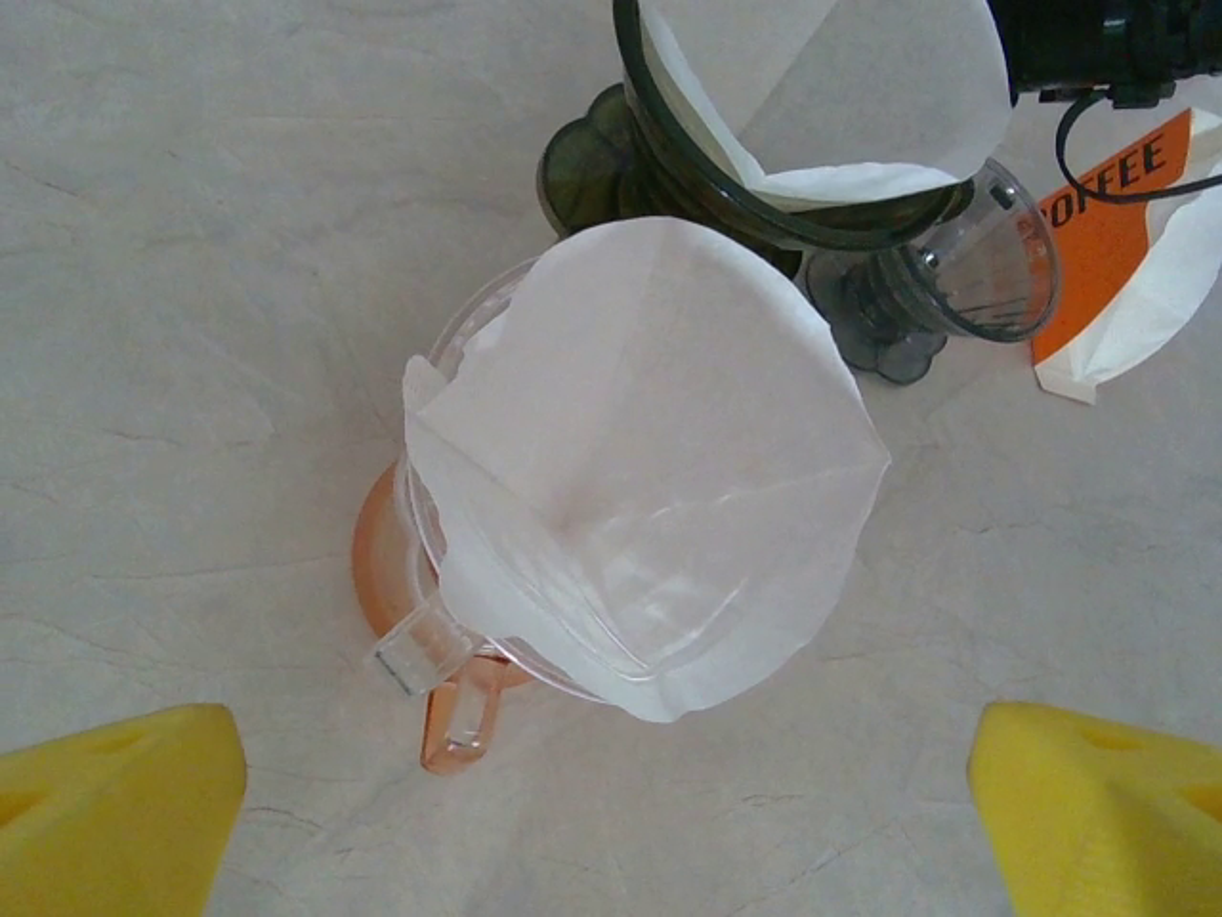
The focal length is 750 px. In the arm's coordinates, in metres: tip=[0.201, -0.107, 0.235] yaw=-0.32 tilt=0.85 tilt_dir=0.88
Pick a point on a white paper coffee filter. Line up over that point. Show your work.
White paper coffee filter: at (652, 469)
Where the gripper would land: (380, 722)
Error right in the picture ≈ 0.046 m
Error up in the picture ≈ 0.065 m
Picture right, in the arm's axes = (cos(yaw), sin(yaw)) = (cos(-0.32), sin(-0.32)) = (0.949, -0.315)
Picture up, in the arm's axes = (-sin(yaw), cos(yaw)) = (0.315, 0.949)
Move = error right * picture right + error up * picture up = 0.046 * (0.949, -0.315) + 0.065 * (0.315, 0.949) = (0.064, 0.047) m
New position = tip + move = (0.201, -0.107) + (0.064, 0.047) = (0.265, -0.060) m
Length of the move = sqrt(0.064^2 + 0.047^2) = 0.079 m
Lined up already (within 0.02 m)? 0.079 >= 0.02, so no
